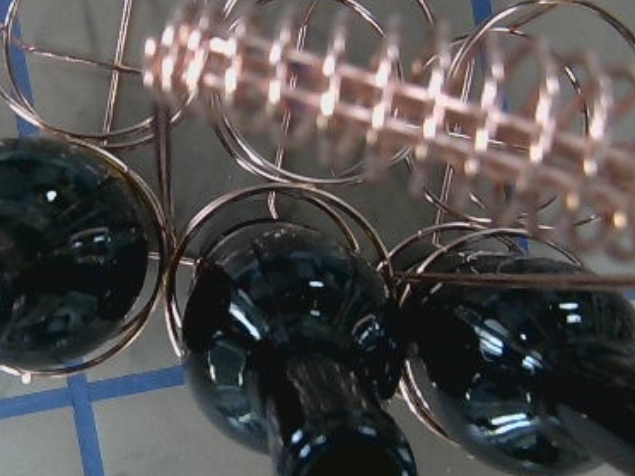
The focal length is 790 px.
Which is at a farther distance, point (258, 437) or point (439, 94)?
point (258, 437)

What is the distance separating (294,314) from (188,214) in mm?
178

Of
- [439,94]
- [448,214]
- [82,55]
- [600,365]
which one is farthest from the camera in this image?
[448,214]

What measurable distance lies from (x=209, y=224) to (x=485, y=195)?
142mm

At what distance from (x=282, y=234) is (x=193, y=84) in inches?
6.89

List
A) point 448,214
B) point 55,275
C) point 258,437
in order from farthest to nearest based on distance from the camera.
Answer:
point 448,214, point 258,437, point 55,275

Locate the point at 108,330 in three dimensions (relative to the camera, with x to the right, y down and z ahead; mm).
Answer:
(-62, 27, 232)

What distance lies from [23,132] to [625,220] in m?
0.342

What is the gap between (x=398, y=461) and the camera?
15.6 centimetres

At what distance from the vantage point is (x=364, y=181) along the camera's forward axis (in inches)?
16.04

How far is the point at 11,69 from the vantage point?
37.5 centimetres

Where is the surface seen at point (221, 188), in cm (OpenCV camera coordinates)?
(-4.8, -2.5, 39.7)

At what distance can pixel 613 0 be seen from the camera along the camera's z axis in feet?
1.398

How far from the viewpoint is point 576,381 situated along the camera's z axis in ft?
0.700

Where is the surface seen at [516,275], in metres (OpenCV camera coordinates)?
(0.059, 0.011, 0.242)

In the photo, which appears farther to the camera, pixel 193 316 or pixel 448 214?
pixel 448 214

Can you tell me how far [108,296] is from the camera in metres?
0.224

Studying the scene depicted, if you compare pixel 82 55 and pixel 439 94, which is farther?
pixel 82 55

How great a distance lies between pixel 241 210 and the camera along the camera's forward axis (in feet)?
1.304

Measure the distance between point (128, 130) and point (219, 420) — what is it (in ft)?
0.630

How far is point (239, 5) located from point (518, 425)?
0.249m

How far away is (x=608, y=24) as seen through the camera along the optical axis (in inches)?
16.68

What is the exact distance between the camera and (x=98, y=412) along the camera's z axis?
393mm
